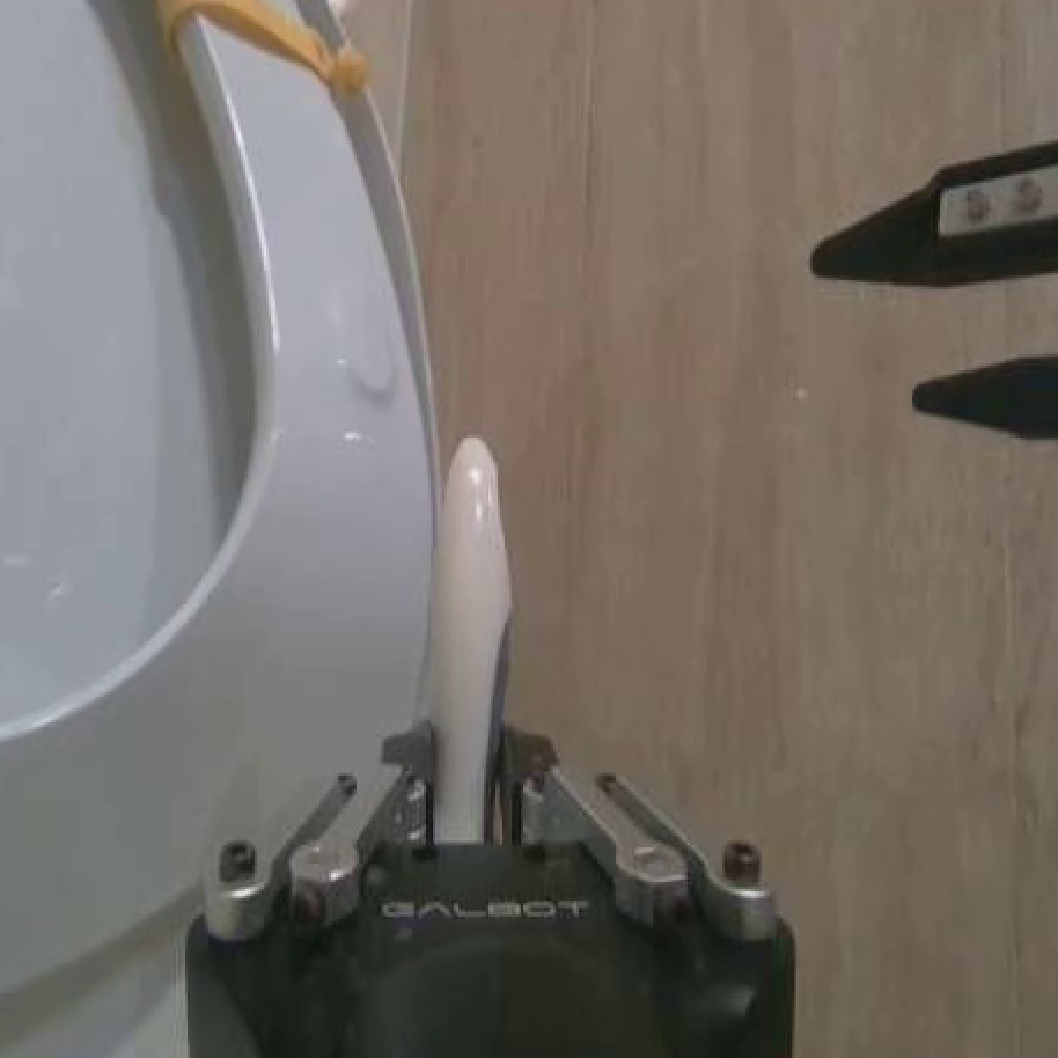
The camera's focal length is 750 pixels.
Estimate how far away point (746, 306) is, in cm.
57.6
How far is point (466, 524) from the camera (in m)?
0.21
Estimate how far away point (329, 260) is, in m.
0.33
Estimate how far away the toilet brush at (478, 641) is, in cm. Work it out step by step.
Actual size: about 2.1 cm
Edge pixels: (432, 639), (511, 644)
Apparent size = sqrt((511 - 432)^2 + (644 - 639)^2) = 79 px
Depth = focal length * actual size / apparent size = 750 * 2.1 / 79 = 19.9 cm
